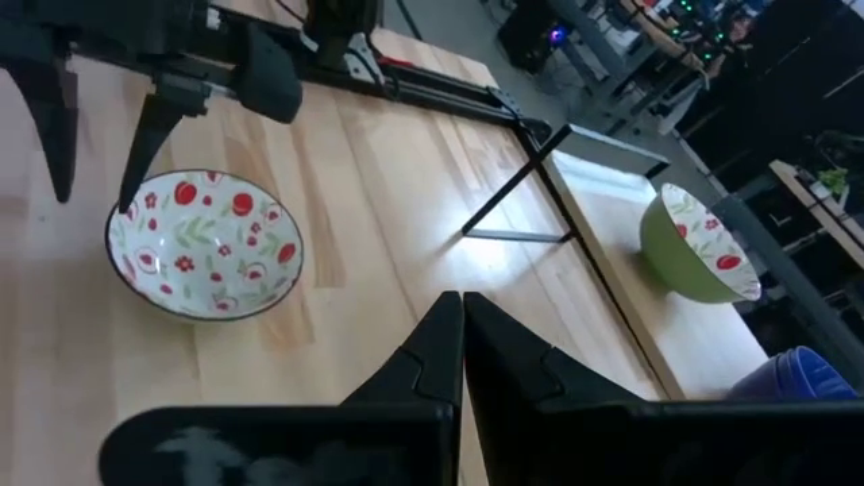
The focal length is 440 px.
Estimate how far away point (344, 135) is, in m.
0.51
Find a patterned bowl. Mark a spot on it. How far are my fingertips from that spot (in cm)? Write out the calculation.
Where the fingertips would meet: at (472, 317), depth ≈ 10.9 cm
Patterned bowl: at (203, 242), depth ≈ 33.6 cm
Forward = object depth − fingertip depth = 33.6 − 10.9 = 22.7 cm
Right of the fingertips ≈ -18.5 cm
Down from the fingertips ≈ -1.9 cm
Total distance = √(forward² + right² + down²) = √(22.7² + (-18.5)² + (-1.9)²) = 29.3 cm
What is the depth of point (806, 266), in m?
2.62
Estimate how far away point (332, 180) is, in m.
0.46
